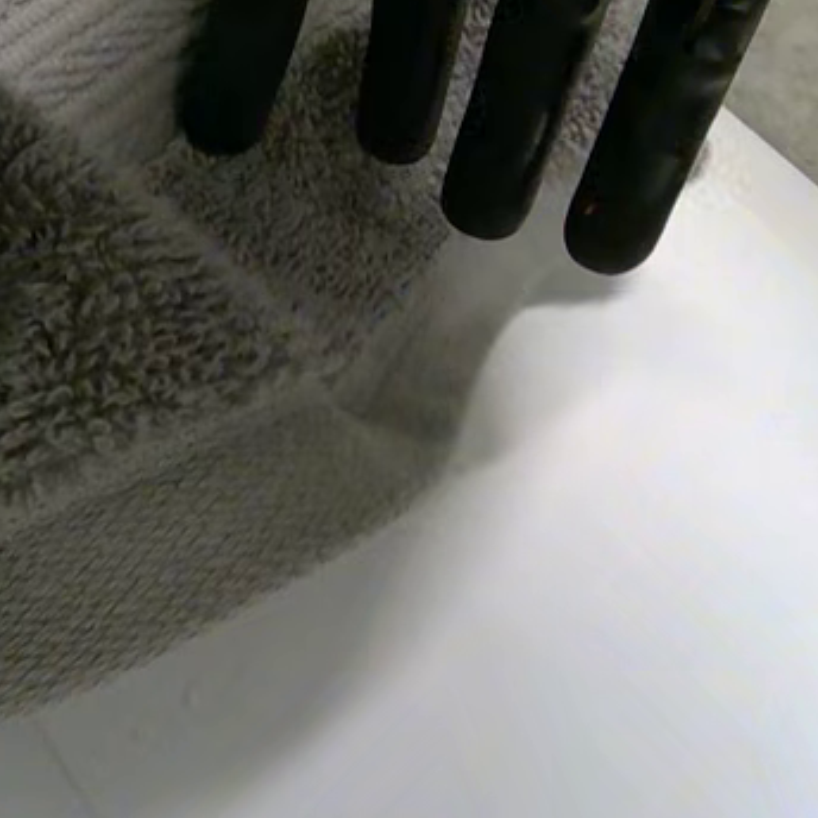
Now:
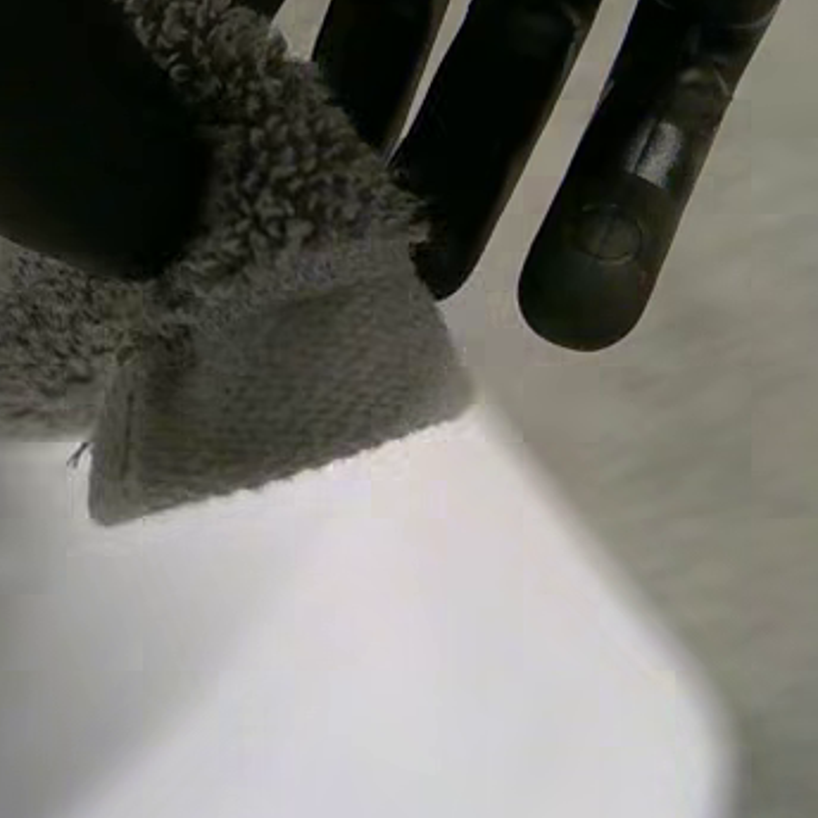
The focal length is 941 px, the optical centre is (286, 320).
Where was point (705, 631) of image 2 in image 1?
out of view
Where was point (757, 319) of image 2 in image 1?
out of view
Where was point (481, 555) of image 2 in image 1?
out of view
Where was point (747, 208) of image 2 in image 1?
out of view
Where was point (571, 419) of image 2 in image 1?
out of view
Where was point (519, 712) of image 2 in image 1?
out of view
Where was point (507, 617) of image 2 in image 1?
out of view
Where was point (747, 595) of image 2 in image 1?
out of view
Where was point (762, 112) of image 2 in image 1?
out of view
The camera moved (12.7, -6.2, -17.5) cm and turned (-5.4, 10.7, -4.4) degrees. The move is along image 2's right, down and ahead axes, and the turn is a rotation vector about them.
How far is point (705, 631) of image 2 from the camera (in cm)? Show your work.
In image 1: out of view, so can't triangulate
Estimated depth ≈ 67.9 cm
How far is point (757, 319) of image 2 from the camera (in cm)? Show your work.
In image 1: out of view, so can't triangulate
Estimated depth ≈ 61.3 cm
